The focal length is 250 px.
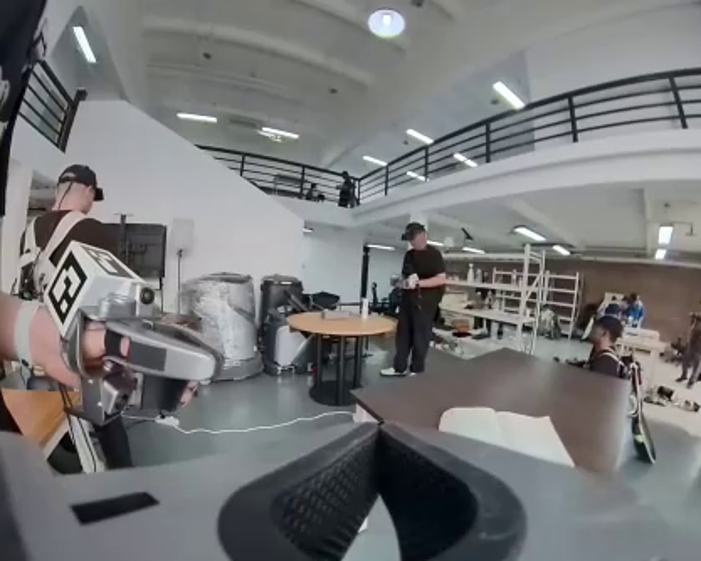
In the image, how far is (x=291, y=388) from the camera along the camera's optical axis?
248.5 cm

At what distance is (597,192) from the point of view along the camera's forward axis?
97.79 inches

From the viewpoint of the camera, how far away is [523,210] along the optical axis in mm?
3624

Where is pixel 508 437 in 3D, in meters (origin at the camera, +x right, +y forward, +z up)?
(0.423, 0.535, -0.426)

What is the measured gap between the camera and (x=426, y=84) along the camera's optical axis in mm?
4278

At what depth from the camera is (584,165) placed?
1.973 metres

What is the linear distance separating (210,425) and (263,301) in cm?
199.7

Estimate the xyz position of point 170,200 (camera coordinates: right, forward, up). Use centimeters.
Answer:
(-266.4, 334.6, 119.8)

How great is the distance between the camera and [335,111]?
22.192 feet

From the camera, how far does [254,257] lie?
13.450 feet

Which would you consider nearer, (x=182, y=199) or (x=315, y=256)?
(x=182, y=199)

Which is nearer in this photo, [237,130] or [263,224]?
[263,224]

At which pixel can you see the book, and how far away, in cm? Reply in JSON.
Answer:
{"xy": [505, 434], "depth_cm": 55.4}

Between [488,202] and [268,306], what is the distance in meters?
3.506

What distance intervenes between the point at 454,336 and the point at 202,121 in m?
9.403

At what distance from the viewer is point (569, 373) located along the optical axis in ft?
3.251

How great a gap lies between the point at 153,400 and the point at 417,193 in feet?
15.230

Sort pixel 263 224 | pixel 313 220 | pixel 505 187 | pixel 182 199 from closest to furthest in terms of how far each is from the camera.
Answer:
pixel 505 187
pixel 182 199
pixel 263 224
pixel 313 220
